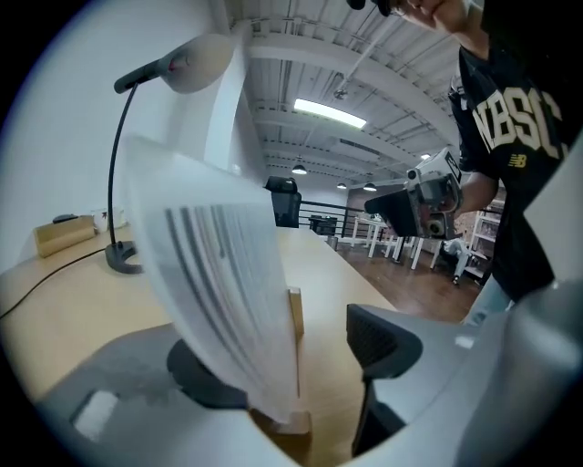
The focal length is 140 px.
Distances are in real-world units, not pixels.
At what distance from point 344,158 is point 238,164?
3694 millimetres

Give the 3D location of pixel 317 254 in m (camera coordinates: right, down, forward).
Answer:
(0.064, 0.051, 0.379)

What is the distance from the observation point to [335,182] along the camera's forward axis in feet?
15.509

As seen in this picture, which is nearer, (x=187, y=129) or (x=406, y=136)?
(x=187, y=129)

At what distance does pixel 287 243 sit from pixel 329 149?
15.467ft

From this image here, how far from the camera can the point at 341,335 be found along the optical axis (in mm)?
134

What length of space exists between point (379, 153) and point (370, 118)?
5.282ft

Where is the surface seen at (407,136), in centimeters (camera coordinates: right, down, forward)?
(266.8, -237.6, 226.4)

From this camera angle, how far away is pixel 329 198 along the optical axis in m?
4.848

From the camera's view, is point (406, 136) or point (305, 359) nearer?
point (305, 359)

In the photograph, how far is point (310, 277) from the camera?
0.256 meters

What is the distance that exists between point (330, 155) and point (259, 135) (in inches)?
94.61

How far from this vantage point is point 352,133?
2741mm

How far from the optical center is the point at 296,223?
4.967 ft

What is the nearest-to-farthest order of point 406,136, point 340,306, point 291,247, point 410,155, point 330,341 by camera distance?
point 330,341 → point 340,306 → point 291,247 → point 406,136 → point 410,155

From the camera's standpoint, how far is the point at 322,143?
12.131ft

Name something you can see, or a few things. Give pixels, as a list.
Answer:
- sheet [219, 301]

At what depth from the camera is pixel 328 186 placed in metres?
4.753
